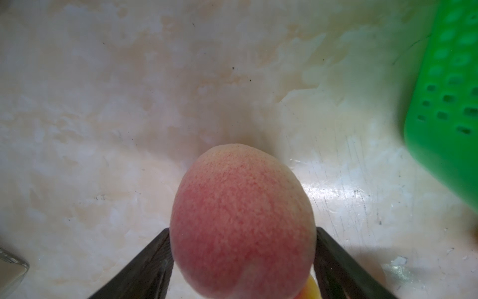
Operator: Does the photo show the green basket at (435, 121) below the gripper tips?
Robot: No.
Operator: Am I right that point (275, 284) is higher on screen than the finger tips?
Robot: No.
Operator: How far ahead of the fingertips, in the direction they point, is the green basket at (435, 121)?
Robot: About 16 millimeters.
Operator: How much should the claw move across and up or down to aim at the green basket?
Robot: 96 millimeters right and 60 millimeters up, roughly.
